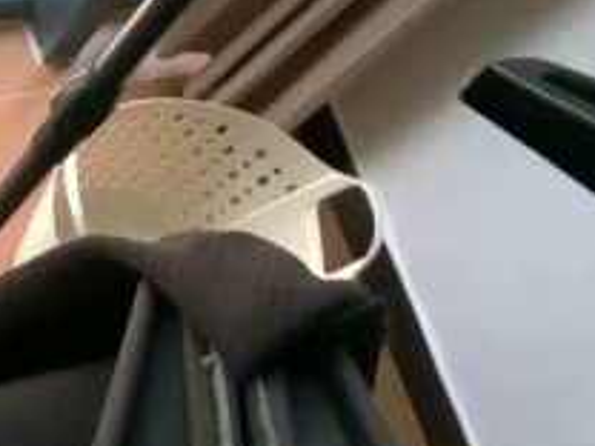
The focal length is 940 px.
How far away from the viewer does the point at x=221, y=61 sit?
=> 5.2 ft.
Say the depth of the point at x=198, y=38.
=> 5.2 ft.
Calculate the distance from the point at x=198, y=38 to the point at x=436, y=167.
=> 1.5 ft.
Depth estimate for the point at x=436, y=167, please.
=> 5.3 ft.
